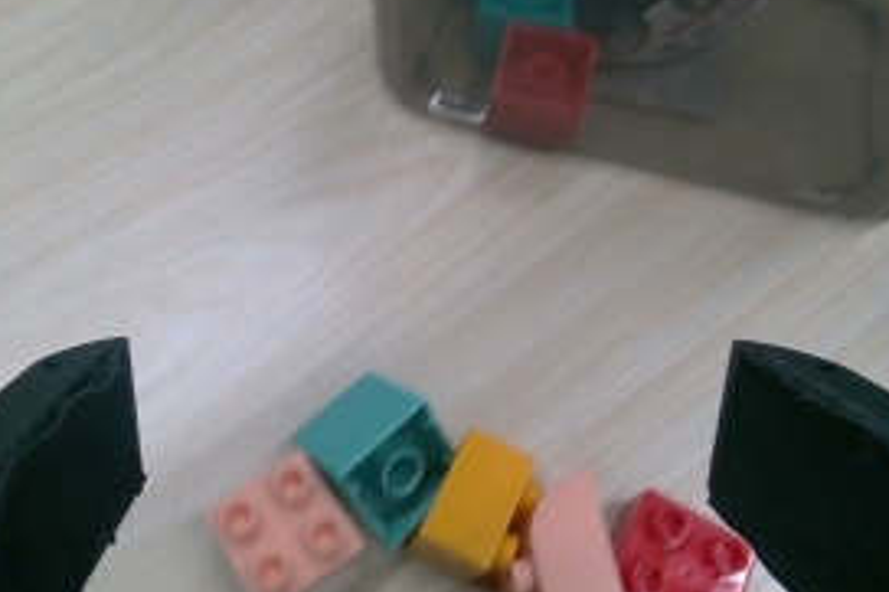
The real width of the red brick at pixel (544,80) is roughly 3 cm.
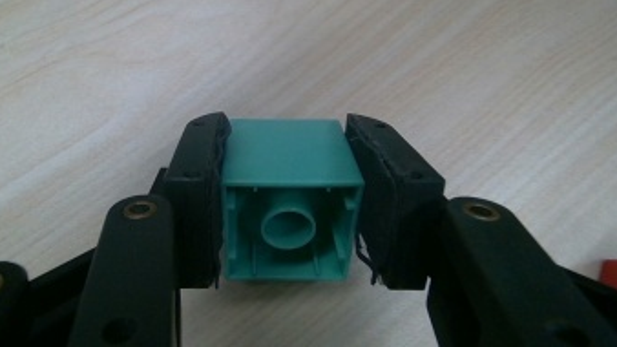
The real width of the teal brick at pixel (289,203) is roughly 3 cm.
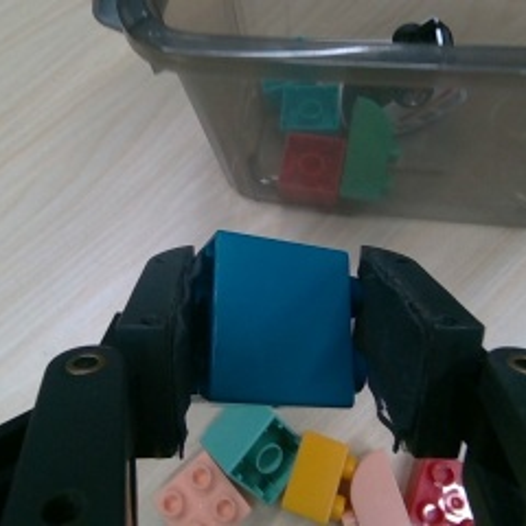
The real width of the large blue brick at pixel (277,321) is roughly 3 cm.
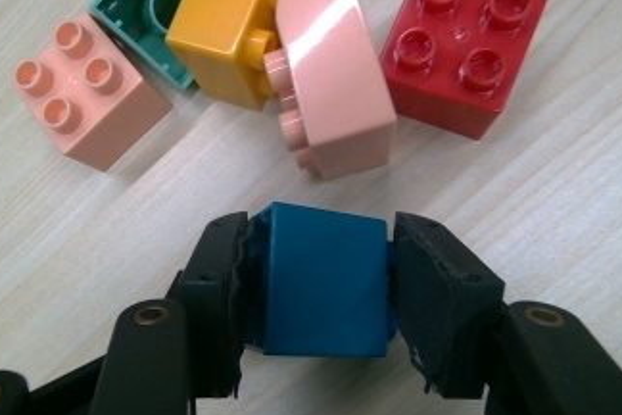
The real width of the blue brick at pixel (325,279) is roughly 3 cm.
